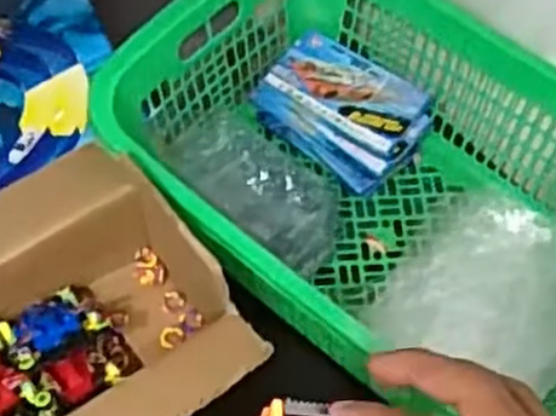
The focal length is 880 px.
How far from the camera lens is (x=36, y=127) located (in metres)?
0.999

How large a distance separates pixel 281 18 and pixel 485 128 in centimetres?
26.7

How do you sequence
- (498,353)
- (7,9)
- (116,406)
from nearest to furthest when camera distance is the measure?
(116,406) < (498,353) < (7,9)

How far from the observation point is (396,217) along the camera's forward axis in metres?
0.988

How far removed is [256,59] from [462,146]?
0.264 metres

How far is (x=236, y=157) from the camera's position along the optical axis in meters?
0.946

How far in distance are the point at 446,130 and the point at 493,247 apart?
18.5 centimetres

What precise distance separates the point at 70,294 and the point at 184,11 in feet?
1.011

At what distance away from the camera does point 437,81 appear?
104.5 cm

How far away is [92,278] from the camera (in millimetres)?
908

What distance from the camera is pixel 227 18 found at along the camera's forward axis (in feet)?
3.113

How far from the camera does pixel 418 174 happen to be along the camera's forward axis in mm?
1016

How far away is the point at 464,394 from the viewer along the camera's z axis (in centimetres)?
34.1

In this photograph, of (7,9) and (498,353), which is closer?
(498,353)

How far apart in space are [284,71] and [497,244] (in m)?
0.311

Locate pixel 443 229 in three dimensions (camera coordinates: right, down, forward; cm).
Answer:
(18.2, 2.3, 95.9)

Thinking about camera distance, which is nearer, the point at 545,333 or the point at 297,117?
the point at 545,333

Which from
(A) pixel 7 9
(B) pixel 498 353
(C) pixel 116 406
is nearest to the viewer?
(C) pixel 116 406

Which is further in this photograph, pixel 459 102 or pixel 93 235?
pixel 459 102

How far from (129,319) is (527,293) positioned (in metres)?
0.411

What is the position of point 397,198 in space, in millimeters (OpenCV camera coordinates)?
(137, -10, 1001)

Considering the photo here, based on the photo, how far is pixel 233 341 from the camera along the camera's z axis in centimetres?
74.0

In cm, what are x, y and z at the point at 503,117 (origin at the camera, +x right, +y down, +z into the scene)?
(25.7, -10.3, 99.6)
